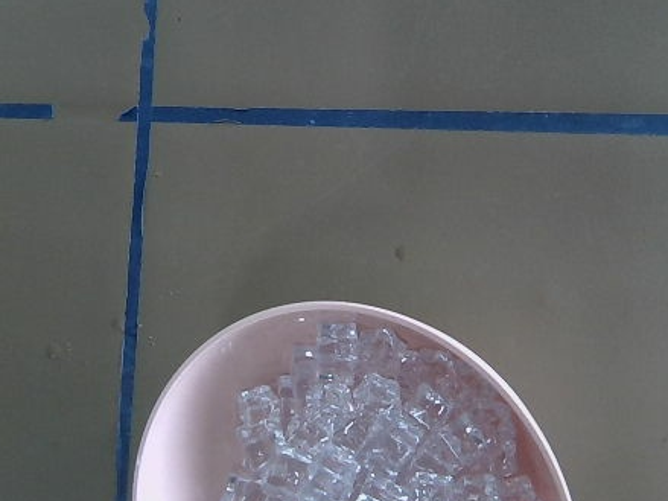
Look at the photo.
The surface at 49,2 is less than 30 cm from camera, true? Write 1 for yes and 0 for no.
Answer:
0
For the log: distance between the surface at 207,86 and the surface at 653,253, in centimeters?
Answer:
26.7 cm
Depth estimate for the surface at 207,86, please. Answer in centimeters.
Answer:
42.7 cm
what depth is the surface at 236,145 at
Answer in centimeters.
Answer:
42.1 cm
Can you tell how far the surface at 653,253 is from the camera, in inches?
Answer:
13.5 in
